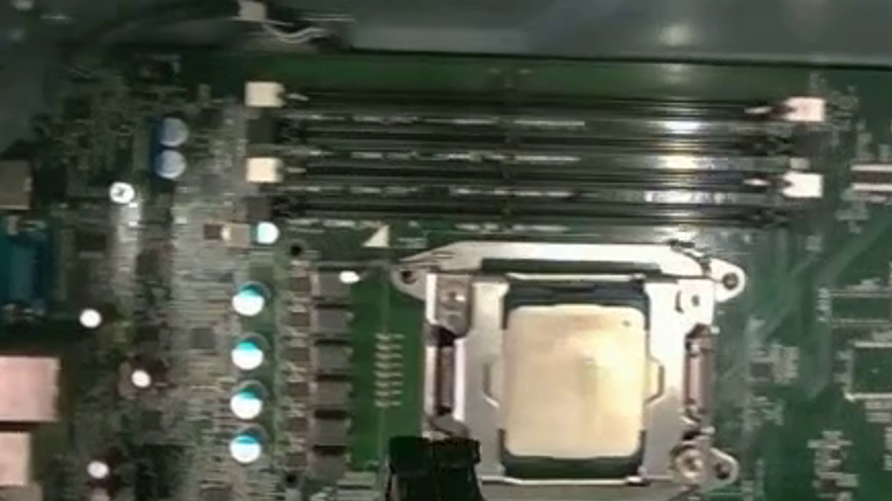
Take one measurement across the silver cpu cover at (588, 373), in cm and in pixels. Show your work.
True size ≈ 8.0 cm
Opposite edges: (427, 373), (708, 373)
Apparent size = 708 - 427 = 281 px
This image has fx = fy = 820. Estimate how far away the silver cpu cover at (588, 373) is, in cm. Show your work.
Distance = focal length · true size / apparent size = 820 · 8.0 / 281 = 23.3 cm
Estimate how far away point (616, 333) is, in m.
0.228
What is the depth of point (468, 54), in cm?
22.6
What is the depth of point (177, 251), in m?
0.232
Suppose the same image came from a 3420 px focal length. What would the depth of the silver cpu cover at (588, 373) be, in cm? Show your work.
Distance = focal length · true size / apparent size = 3420 · 8.0 / 281 = 97.4 cm
